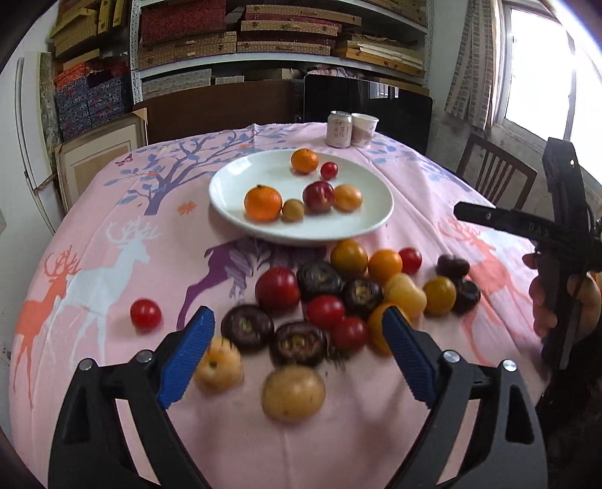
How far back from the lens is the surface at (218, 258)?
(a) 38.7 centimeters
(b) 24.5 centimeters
b
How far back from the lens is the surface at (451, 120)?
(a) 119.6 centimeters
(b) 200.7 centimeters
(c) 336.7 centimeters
a
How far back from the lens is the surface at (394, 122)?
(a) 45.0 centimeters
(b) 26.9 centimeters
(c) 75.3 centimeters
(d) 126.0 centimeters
d
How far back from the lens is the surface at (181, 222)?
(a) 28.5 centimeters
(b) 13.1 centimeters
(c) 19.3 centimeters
a
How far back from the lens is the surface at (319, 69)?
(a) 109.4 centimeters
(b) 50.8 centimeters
a
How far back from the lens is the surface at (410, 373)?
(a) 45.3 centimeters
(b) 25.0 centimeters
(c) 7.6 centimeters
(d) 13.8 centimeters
c
